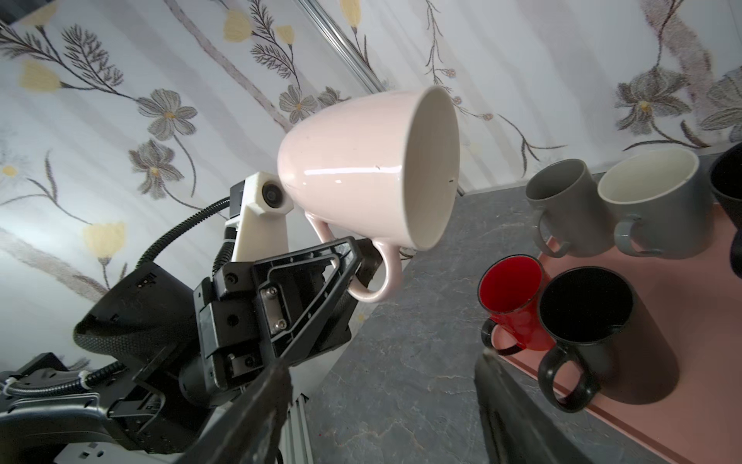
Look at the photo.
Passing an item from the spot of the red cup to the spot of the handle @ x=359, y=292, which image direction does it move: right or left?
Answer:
Left
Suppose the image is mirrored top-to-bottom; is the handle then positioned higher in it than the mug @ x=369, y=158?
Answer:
Yes
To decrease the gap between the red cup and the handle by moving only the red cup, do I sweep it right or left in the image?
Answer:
Left
